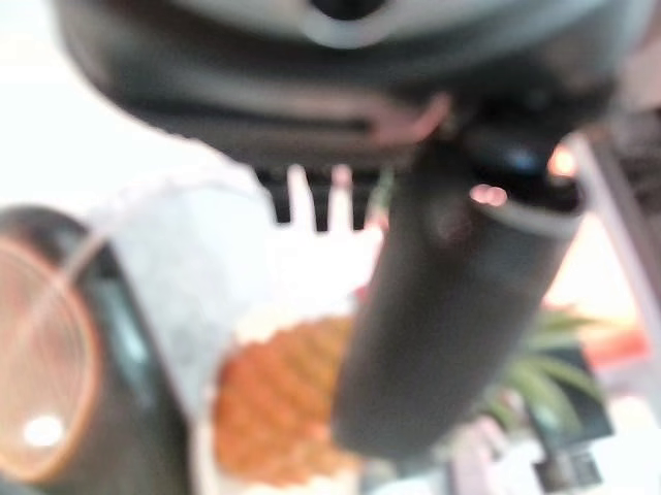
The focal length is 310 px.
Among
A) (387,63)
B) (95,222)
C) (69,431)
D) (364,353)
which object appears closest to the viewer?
(387,63)

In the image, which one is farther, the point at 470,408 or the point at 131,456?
the point at 131,456

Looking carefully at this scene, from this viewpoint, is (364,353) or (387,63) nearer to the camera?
(387,63)

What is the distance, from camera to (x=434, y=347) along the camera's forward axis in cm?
7.6

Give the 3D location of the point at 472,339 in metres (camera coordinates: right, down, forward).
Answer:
(0.028, 0.018, 0.070)

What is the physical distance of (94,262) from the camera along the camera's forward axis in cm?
19.2

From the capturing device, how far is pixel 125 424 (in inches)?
6.66

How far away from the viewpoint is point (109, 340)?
180 millimetres

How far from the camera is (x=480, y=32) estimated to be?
40 millimetres

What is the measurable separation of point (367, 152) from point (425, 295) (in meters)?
0.034

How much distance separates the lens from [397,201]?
2.73 inches

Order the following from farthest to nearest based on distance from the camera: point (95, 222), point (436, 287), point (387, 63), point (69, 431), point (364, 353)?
1. point (95, 222)
2. point (69, 431)
3. point (364, 353)
4. point (436, 287)
5. point (387, 63)

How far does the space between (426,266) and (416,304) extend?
11mm

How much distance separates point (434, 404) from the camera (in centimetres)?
8.7

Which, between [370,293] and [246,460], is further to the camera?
[246,460]

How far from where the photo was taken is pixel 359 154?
0.062 metres

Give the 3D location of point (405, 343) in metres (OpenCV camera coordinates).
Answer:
(0.016, 0.022, 0.081)

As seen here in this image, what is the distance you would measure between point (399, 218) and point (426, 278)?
0.048ft

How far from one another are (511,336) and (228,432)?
16.7 centimetres

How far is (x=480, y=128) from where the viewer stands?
5.3 cm

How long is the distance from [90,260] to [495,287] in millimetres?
226

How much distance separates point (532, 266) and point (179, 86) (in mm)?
66

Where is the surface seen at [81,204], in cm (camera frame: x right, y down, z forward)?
(-39.4, -8.2, 46.7)
